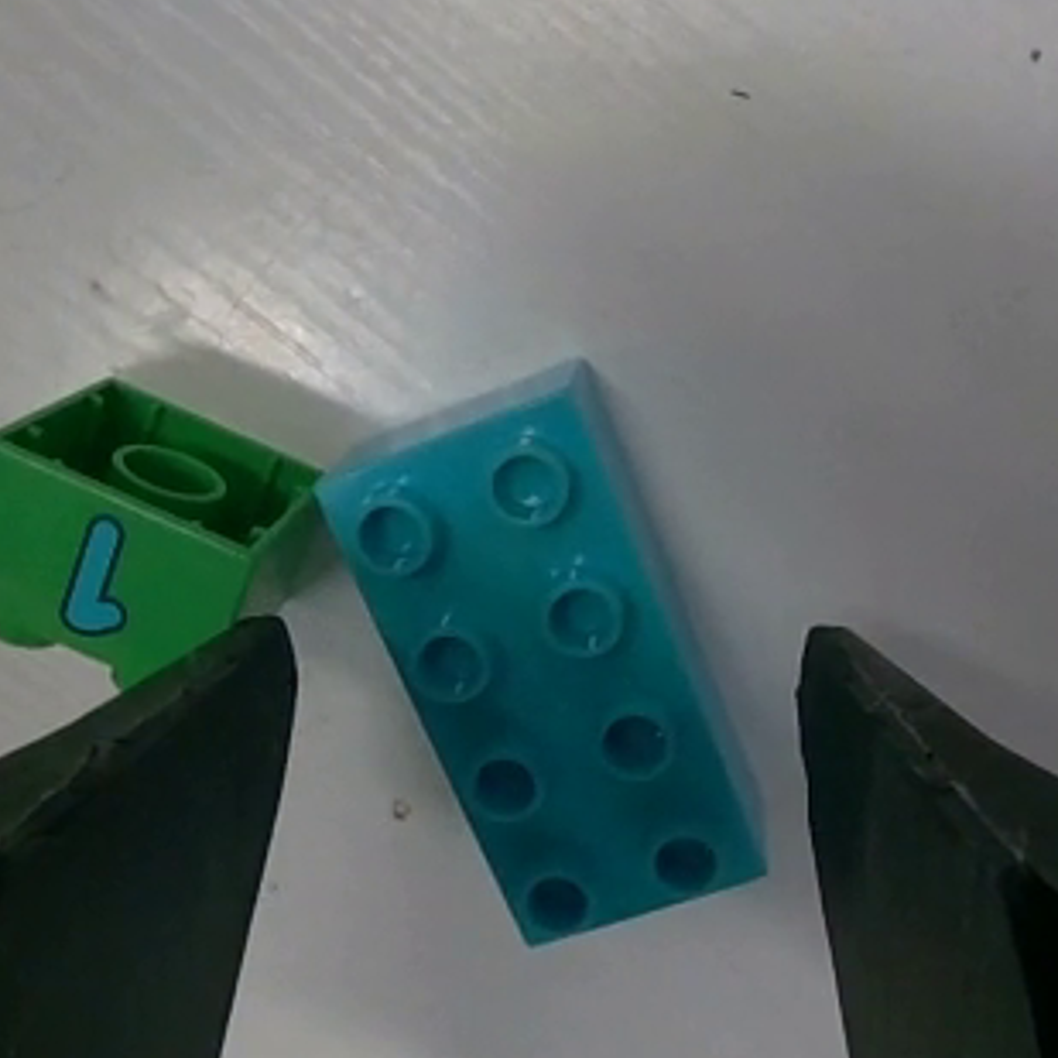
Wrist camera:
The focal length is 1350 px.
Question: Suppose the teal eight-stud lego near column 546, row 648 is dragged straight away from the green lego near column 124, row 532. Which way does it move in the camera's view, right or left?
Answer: right

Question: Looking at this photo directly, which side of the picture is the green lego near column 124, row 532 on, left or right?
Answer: left

